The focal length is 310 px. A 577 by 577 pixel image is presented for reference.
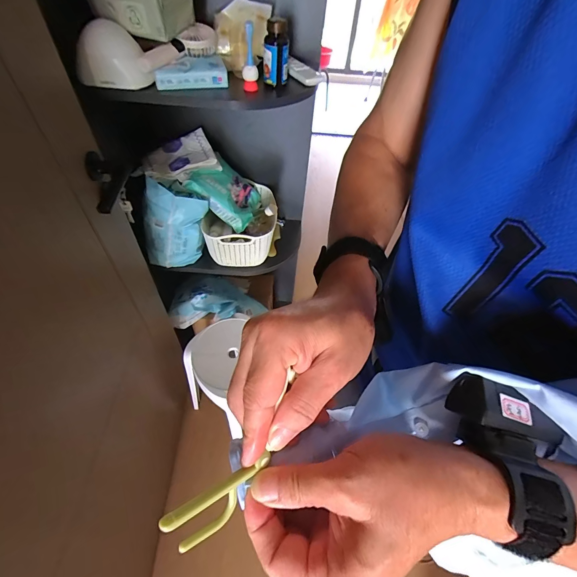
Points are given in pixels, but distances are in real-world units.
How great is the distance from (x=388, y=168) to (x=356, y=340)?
0.209 meters

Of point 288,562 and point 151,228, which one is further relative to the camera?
point 151,228

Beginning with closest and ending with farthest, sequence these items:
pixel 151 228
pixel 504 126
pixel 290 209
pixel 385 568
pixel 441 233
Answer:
pixel 385 568
pixel 504 126
pixel 441 233
pixel 151 228
pixel 290 209

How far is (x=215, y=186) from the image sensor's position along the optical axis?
35.81 inches

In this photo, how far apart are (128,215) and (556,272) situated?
72.0 cm

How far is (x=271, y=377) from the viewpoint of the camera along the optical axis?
189 mm

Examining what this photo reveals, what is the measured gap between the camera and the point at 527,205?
0.196 m

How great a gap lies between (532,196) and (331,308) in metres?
0.141

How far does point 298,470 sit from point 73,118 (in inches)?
31.49

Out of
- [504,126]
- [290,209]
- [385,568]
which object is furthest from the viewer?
[290,209]

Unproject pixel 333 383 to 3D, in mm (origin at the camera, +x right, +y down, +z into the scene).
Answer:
(28, 60, 198)

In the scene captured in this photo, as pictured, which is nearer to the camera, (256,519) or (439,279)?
(256,519)

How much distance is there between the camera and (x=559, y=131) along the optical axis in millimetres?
170

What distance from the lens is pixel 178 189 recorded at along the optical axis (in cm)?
89.8

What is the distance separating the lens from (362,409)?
0.243 metres

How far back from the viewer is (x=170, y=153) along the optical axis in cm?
92.3

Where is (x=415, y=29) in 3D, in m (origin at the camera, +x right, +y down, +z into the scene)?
(0.101, -0.206, 0.248)

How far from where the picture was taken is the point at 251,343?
0.206 meters

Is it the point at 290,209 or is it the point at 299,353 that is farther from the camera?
the point at 290,209

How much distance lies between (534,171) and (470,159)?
39mm

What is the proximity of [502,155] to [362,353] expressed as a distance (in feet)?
0.507

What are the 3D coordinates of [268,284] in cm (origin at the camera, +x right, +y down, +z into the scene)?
(-9.1, -1.6, 139.3)

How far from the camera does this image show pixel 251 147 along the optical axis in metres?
1.053
